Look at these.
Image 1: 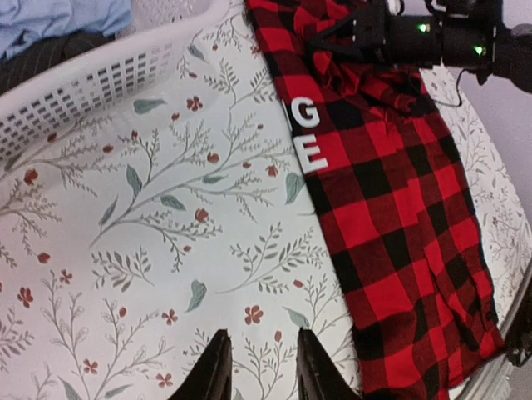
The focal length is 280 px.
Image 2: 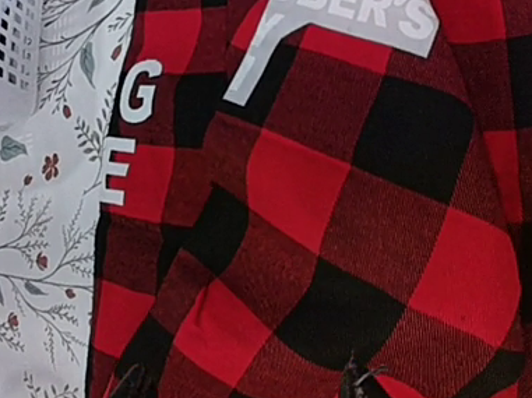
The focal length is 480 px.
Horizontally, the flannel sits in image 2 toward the right.
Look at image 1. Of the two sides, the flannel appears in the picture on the right.
